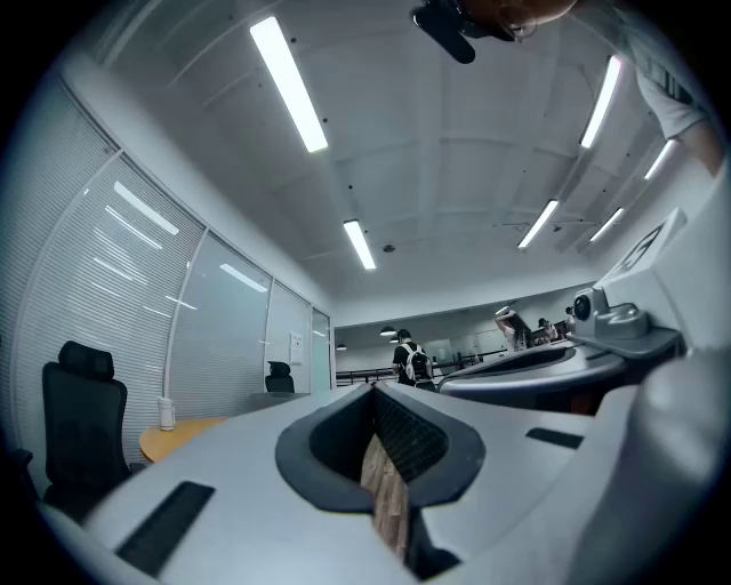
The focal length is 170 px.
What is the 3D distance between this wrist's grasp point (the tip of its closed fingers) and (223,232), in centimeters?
216.8

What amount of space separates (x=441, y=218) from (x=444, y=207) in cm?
29.2

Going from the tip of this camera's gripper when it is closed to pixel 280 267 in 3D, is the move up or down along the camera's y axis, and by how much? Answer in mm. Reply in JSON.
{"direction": "up", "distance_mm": 467}

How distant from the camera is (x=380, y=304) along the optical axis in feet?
13.661

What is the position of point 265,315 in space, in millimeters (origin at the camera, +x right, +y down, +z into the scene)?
(-1298, 266, 1988)

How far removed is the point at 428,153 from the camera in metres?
2.023

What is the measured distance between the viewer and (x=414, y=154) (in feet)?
6.723

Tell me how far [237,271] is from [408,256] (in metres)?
3.653

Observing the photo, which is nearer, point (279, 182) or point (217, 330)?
point (217, 330)

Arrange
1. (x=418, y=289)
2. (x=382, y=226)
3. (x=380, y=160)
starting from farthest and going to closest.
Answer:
(x=418, y=289)
(x=382, y=226)
(x=380, y=160)

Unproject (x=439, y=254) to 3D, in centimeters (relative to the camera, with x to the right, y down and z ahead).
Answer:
(189.5, -108.8, 432.8)

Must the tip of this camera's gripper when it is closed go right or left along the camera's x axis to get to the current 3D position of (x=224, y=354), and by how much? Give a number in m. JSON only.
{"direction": "left", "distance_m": 1.364}

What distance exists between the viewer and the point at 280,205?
8.272 ft

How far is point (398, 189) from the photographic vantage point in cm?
258.8

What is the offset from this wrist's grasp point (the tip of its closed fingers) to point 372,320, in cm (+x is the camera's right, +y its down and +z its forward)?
(10.9, 55.5, 394.0)

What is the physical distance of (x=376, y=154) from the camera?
2036mm

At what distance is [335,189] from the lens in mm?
2443

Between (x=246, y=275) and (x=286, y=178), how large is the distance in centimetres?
156.6

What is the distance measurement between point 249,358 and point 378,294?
3.182 meters

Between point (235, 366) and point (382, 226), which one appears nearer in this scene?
point (235, 366)

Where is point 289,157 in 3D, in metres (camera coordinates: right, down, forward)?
(-1.068, -1.883, 1.856)

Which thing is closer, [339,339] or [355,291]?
[355,291]

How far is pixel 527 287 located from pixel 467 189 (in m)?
3.087

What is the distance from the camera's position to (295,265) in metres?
2.883

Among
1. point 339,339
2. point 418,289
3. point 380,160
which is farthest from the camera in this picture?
point 339,339

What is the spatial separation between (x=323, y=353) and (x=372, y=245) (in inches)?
101.77

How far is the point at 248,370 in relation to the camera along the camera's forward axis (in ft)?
5.029
